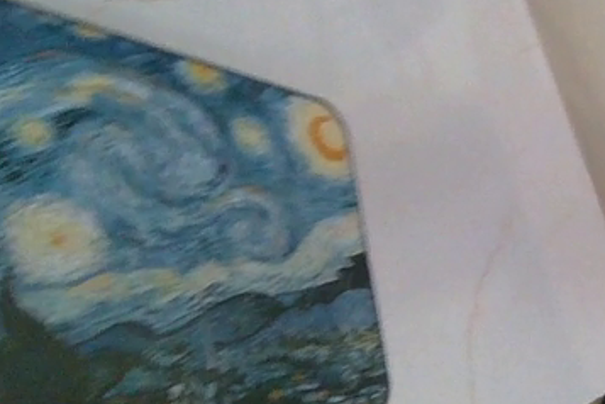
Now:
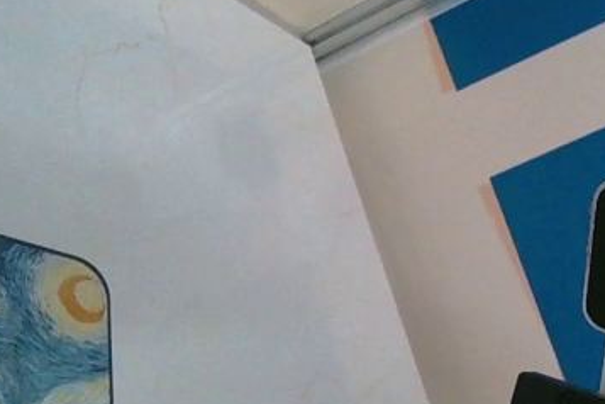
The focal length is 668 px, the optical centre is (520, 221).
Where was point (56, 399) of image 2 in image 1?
[322, 232]
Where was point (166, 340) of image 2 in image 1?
[383, 178]
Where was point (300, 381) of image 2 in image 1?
[498, 216]
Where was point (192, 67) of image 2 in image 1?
out of view
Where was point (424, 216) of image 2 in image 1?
[600, 49]
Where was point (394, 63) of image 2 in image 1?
out of view
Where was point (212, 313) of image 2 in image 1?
[417, 152]
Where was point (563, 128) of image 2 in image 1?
out of view
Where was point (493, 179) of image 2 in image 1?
out of view
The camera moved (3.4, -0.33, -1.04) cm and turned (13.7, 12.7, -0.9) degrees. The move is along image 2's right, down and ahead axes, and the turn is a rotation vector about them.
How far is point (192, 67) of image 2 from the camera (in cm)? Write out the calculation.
Same point in image 1: out of view, so can't triangulate
Depth by eye ≈ 51.8 cm
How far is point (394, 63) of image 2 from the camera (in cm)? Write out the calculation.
Same point in image 1: out of view, so can't triangulate
Depth by eye ≈ 80.1 cm
